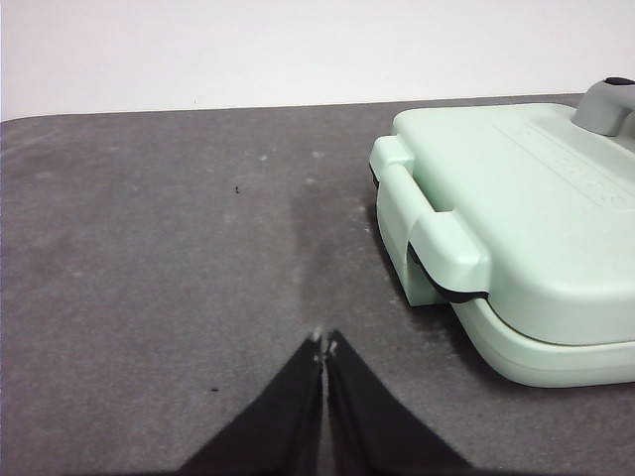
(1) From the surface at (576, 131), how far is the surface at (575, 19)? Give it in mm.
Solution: 475 mm
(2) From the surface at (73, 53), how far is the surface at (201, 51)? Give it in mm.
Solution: 169 mm
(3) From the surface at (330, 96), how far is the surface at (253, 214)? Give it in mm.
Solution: 356 mm
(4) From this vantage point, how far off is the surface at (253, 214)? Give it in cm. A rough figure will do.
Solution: Around 41 cm.
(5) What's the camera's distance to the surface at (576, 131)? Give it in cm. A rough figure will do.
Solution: It's 34 cm away.
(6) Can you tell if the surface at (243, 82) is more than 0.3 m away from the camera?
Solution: yep
